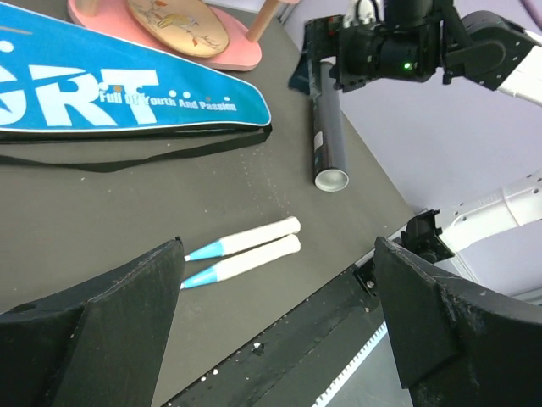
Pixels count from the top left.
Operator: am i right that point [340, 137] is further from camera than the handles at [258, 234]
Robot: Yes
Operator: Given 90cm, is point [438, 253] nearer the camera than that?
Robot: Yes
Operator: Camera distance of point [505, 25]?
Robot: 34.2cm
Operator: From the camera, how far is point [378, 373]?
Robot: 52.7cm
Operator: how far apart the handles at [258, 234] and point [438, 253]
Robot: 30.8cm
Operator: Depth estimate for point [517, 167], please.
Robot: 73.7cm
